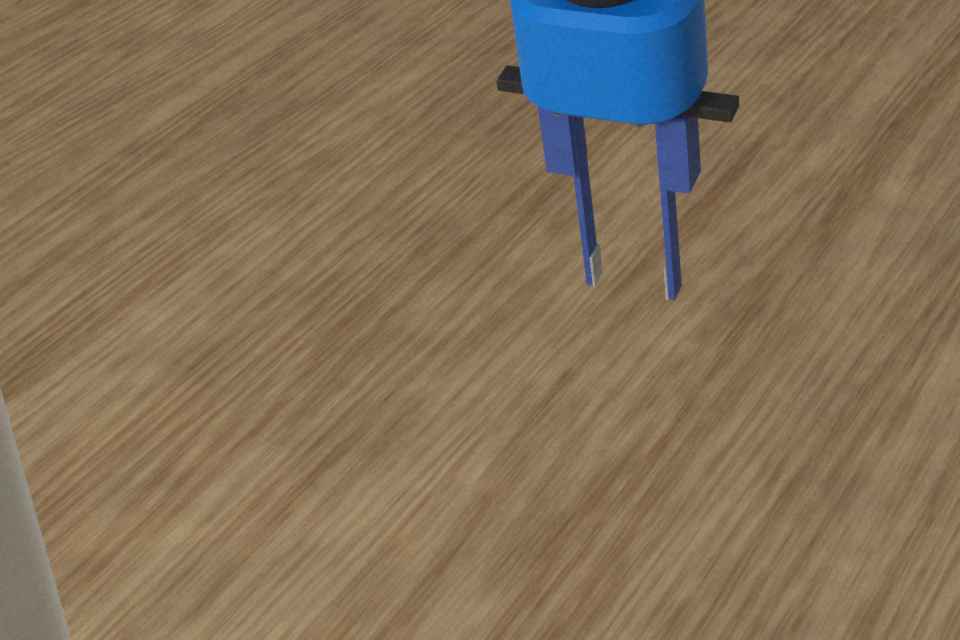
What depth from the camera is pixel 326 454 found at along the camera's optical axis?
38.13 inches

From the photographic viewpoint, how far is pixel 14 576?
0.890 feet

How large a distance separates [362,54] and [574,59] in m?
0.775

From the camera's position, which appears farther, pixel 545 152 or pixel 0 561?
pixel 545 152

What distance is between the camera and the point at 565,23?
66.7cm

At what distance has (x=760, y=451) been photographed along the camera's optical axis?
0.946m

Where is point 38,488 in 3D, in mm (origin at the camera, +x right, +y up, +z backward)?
(-242, -92, -959)

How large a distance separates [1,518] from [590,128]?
3.445 feet

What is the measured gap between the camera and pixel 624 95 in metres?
0.679

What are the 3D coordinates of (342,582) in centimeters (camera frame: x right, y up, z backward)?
(-6.9, -13.2, -87.6)

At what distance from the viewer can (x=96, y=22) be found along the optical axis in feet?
5.007

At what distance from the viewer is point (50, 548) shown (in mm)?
914

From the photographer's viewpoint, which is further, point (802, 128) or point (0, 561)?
point (802, 128)

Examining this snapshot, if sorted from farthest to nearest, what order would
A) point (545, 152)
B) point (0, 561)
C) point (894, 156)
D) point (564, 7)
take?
1. point (894, 156)
2. point (545, 152)
3. point (564, 7)
4. point (0, 561)

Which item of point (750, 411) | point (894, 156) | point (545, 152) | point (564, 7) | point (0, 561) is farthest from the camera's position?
point (894, 156)

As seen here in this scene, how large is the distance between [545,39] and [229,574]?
35.3cm

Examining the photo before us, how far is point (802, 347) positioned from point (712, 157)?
249mm

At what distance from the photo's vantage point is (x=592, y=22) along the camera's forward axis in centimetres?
66.3

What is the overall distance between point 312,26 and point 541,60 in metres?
0.834

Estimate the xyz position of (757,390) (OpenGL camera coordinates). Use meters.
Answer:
(0.158, -0.040, -0.994)

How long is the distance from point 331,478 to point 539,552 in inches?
5.18

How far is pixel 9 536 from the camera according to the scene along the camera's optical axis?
10.58 inches

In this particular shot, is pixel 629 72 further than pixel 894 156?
No
